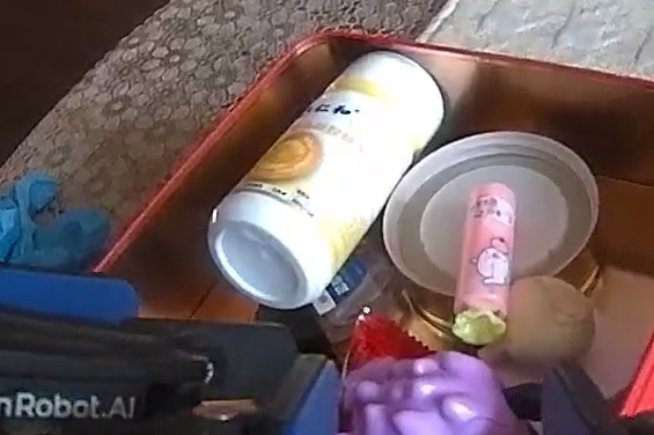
Question: Suppose the pink tube slid a tiny bit left within the picture. Would its on-screen distance from the round white-lidded jar grow?
Answer: no

Question: If a waterline drawn on the image rose steadily from its bottom edge, which of the round white-lidded jar or the pink tube would it reach first?
Answer: the pink tube

Question: If every pixel's y is replaced by the image height minus y, which side of the round white-lidded jar does the pink tube land on, right or left?
Answer: right

